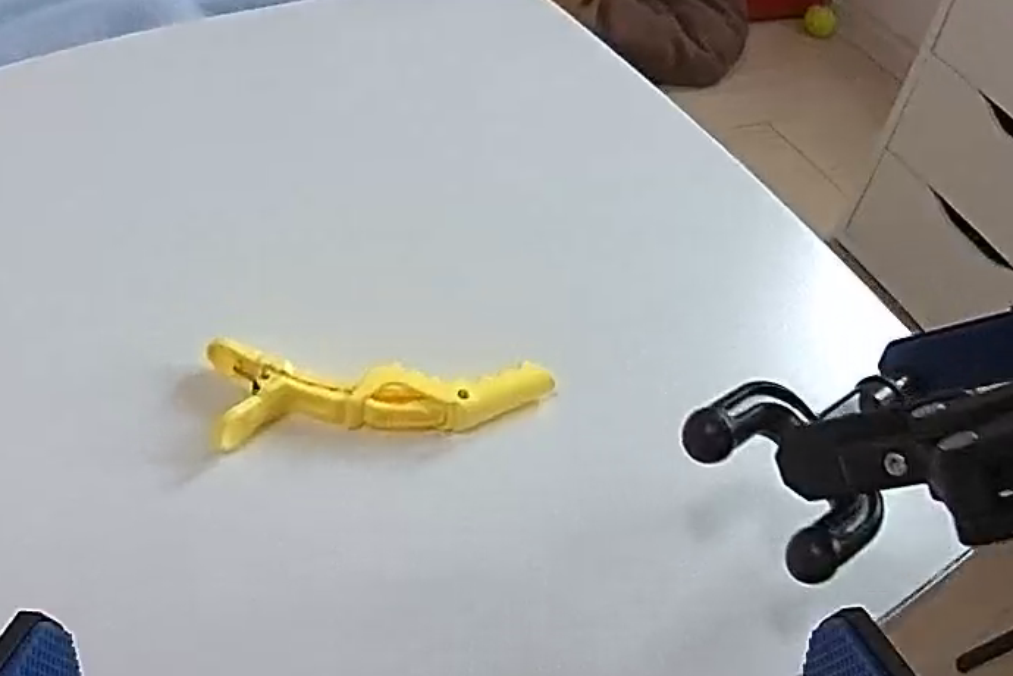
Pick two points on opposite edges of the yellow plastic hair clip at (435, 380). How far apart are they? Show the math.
True size ≈ 9.3 cm
Edges: (242, 394), (549, 372)
Size in pixels = √((549 - 242)² + (394 - 372)²) = 308 px
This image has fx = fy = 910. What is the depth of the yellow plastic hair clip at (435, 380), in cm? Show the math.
Depth = focal length · true size / size in pixels = 910 · 9.3 / 308 = 27.5 cm
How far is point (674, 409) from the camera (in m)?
0.29
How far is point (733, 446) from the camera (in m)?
0.20
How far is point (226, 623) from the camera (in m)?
0.22
